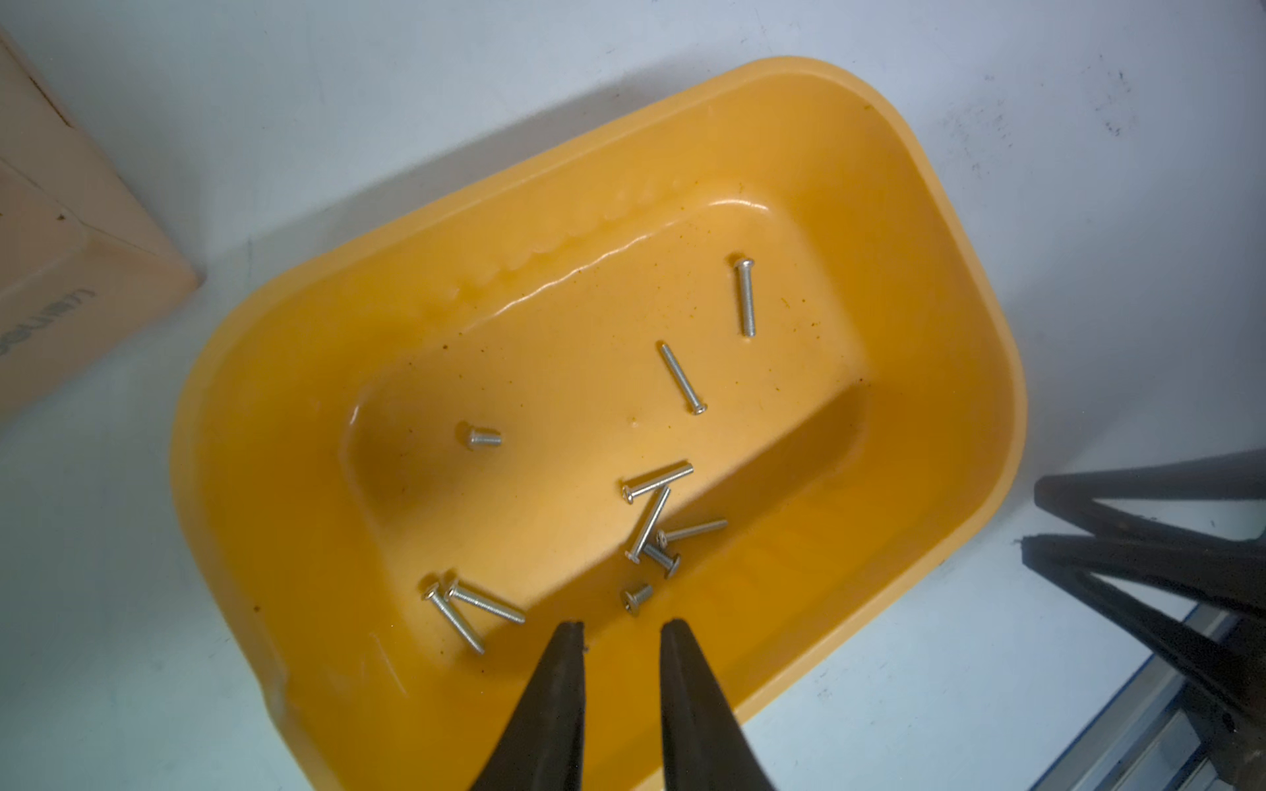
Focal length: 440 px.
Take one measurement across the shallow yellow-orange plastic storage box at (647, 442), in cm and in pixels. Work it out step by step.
Physical size ≈ 24.6 cm
Edges: (238, 639), (985, 281)
Apparent size = √((985 - 238)² + (639 - 281)²) = 828 px
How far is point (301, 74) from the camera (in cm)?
18.2
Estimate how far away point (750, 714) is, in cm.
12.9
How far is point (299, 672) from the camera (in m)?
0.113
